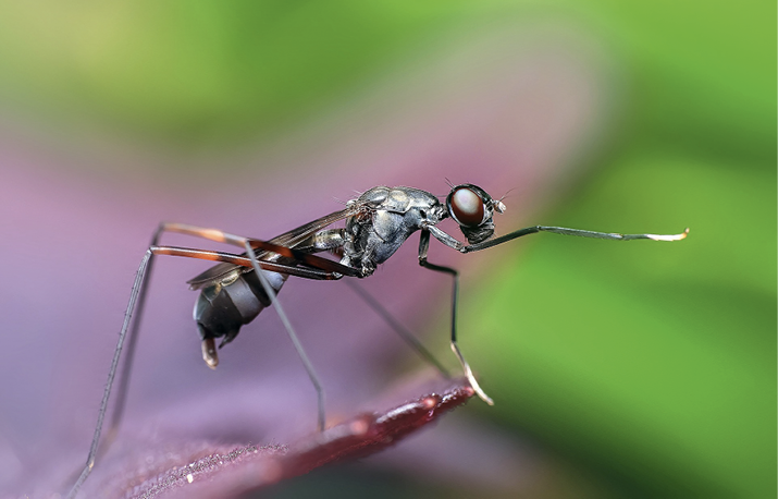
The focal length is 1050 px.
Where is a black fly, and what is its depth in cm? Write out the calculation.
Position in the image: (298, 258)
Opposite edges: (120, 337), (686, 232)
Size in pixels = sqrt((686 - 120)^2 + (337 - 232)^2) = 576 px
Actual size: about 1.5 cm
Distance from the camera = focal length * actual size / size in pixels = 1050 * 1.5 / 576 = 2.7 cm
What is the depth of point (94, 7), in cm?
2.9
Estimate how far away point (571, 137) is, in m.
0.024
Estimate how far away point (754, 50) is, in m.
0.024
